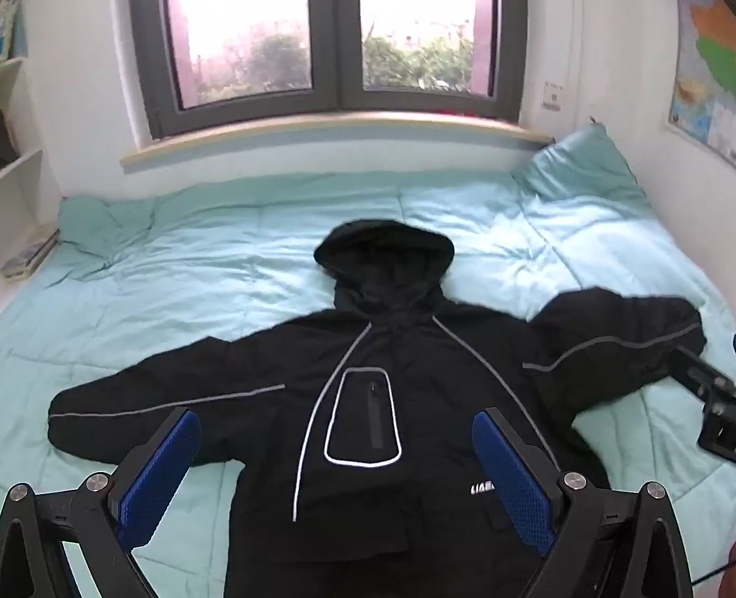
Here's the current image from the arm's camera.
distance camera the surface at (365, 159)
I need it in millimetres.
888 mm.
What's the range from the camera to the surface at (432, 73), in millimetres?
857 mm.
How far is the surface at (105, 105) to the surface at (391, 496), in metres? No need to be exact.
1.18 m.
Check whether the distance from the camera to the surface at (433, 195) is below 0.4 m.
No.
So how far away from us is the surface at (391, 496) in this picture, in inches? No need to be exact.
13 in.
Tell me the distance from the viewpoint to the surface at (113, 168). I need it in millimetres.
757 mm.
